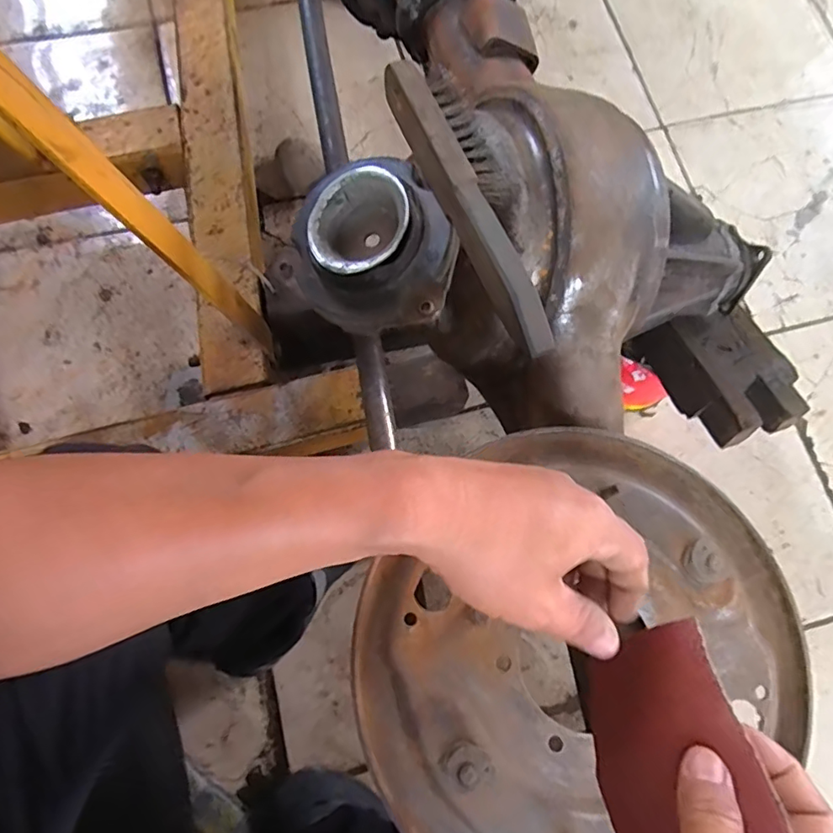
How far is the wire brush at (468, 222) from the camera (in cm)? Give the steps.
Opposite edges: (390, 64), (544, 353)
True size parallel to the image plane ≈ 21.6 cm
Size in the image = √((544 − 390)² + (353 − 64)²) = 327 px
Focal length ≈ 540 px
Depth = focal length × true size ÷ size in the image = 540 × 21.6 ÷ 327 = 35.7 cm
